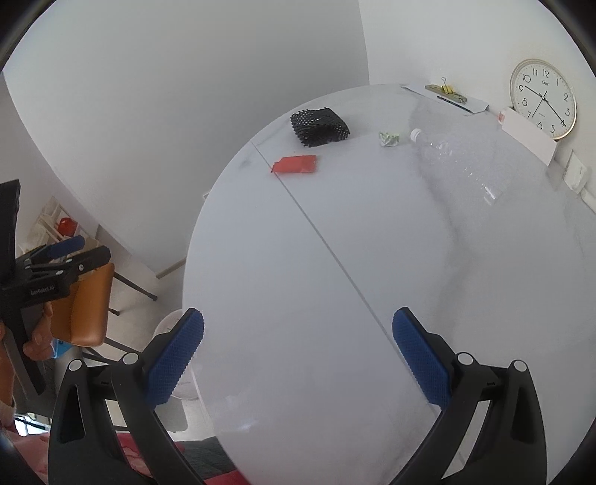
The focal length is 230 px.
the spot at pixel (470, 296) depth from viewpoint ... 23 cm
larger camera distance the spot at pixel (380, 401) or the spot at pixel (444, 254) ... The spot at pixel (444, 254)
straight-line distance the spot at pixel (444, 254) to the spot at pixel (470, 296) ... 7 cm
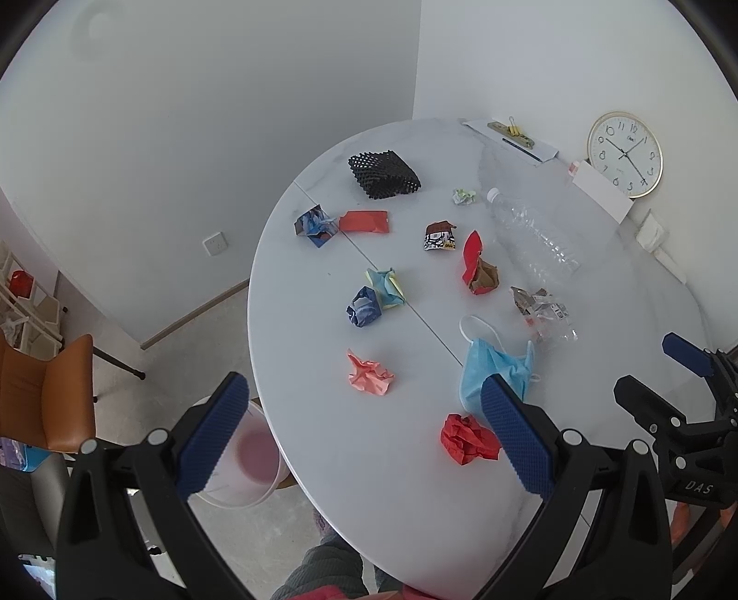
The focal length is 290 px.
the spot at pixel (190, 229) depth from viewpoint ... 93 cm
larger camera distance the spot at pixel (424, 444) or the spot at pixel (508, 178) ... The spot at pixel (508, 178)
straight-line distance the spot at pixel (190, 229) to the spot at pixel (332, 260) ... 83 cm
